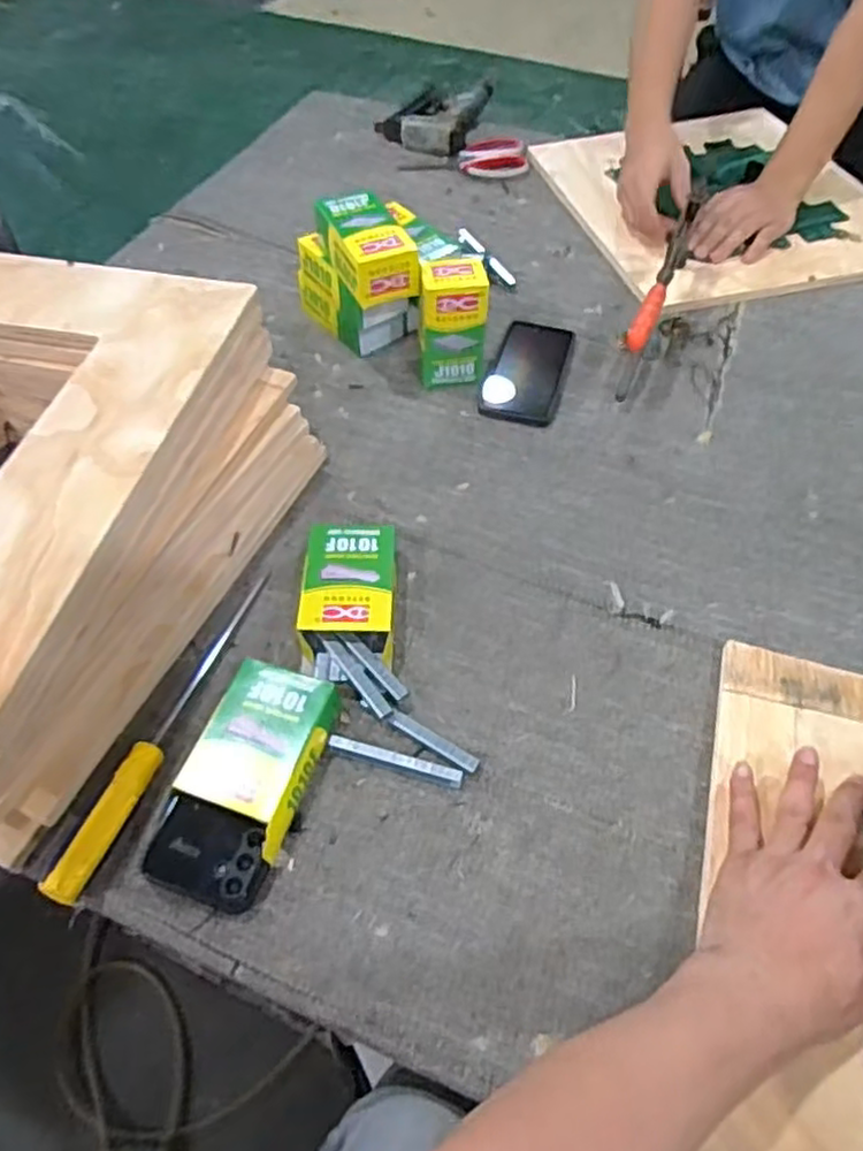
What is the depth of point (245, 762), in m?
0.544
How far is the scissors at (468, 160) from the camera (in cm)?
112.5
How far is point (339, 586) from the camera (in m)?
0.626
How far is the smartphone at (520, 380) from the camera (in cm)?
84.5
